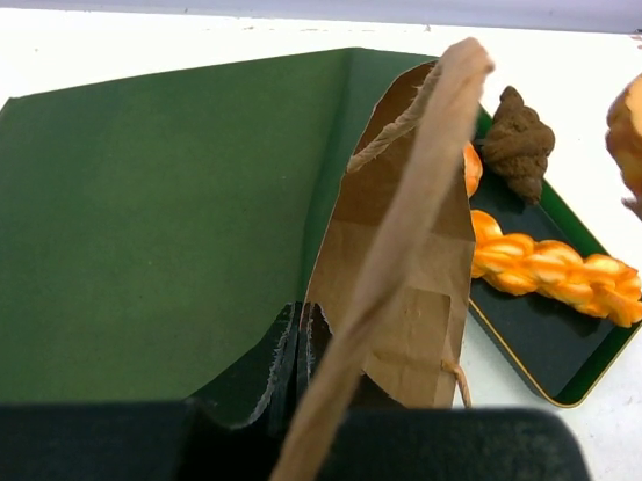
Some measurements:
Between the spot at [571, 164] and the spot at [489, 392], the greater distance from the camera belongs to the spot at [571, 164].
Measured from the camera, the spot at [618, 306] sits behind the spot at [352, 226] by 0.171 meters.
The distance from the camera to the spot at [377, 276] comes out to 0.108 meters.
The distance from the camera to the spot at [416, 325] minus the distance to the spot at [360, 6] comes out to -0.311 meters.
